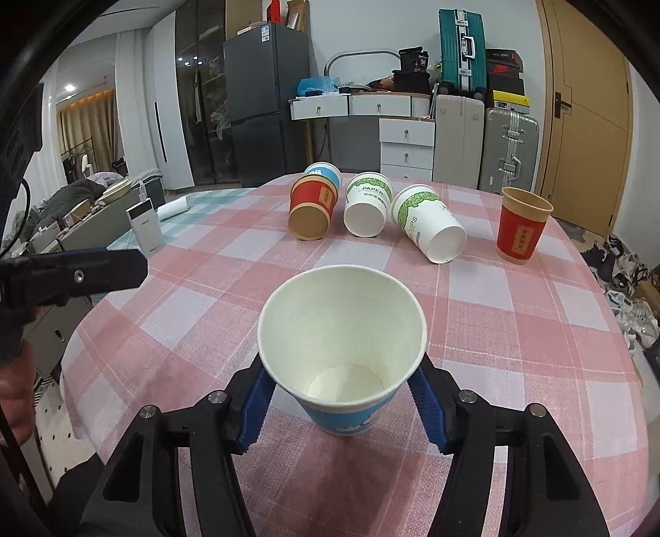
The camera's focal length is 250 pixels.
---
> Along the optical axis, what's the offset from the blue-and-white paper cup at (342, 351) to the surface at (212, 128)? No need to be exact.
175 cm
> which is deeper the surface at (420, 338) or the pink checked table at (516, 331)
the pink checked table at (516, 331)
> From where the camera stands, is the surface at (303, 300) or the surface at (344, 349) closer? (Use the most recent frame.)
the surface at (303, 300)
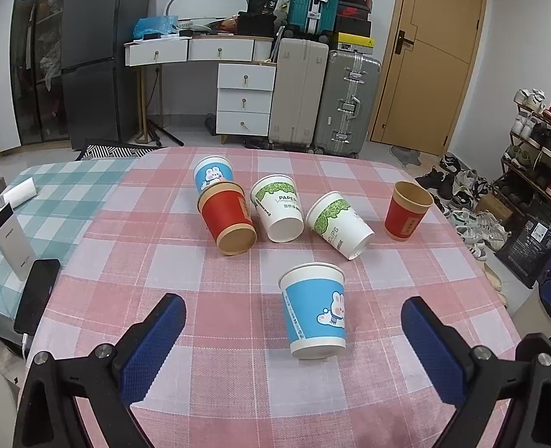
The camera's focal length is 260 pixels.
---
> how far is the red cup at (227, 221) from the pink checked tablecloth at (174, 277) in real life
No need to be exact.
10 cm
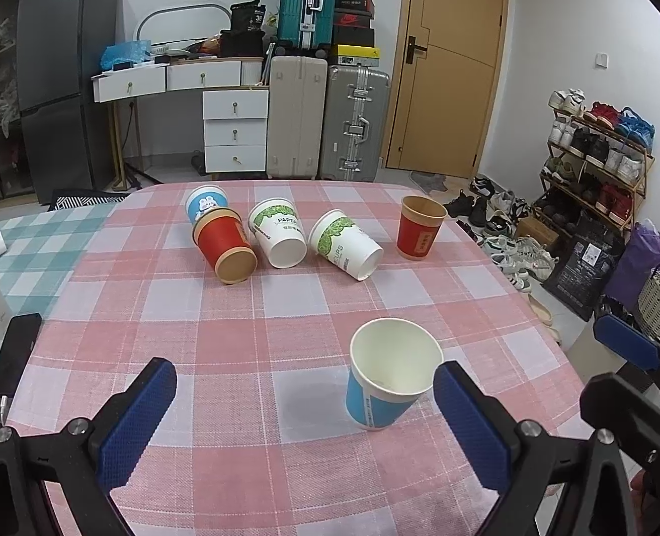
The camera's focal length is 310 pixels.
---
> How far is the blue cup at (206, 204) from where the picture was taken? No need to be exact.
44 cm
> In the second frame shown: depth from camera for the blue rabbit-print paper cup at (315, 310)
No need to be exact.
24 cm
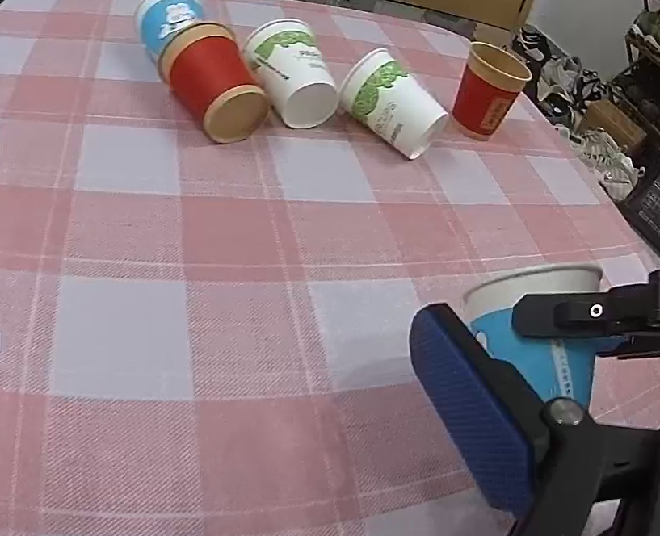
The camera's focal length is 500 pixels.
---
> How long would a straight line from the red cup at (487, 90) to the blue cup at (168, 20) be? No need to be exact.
33 cm
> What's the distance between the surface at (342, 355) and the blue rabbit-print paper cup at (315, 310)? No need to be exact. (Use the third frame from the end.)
8 cm
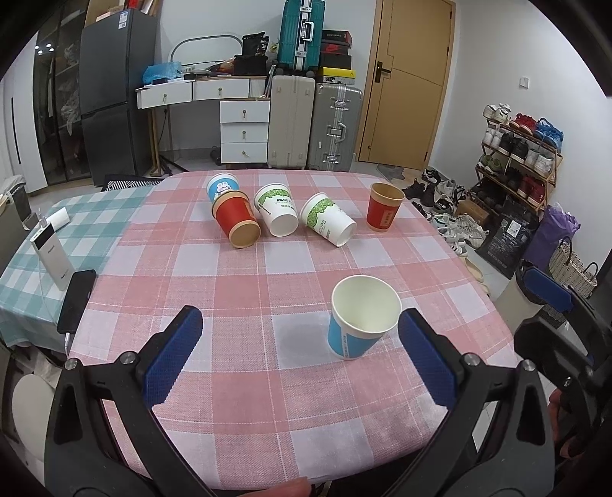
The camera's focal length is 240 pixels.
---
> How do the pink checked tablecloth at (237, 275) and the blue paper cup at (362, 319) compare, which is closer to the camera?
the blue paper cup
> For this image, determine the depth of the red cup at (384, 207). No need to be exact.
45 cm
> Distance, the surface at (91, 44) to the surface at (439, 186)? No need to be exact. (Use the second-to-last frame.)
38 cm
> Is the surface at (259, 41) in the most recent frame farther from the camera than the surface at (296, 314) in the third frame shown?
yes
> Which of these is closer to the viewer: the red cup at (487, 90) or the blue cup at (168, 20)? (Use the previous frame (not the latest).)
the blue cup
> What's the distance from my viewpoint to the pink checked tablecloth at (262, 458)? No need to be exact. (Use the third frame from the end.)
22 cm
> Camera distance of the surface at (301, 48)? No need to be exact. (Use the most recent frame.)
126 cm
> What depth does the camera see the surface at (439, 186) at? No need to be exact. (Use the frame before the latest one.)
44 cm
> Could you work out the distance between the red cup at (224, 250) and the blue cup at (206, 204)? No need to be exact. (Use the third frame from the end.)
12 cm
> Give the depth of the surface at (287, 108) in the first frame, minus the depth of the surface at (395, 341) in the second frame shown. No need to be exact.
130 cm
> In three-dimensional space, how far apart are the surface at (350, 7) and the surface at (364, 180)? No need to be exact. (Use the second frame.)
156 cm
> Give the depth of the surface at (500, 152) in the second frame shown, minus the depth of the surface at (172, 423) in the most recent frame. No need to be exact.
140 cm
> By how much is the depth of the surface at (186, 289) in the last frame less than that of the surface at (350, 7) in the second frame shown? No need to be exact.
94 cm
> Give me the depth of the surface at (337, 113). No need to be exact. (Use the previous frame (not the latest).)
48 cm
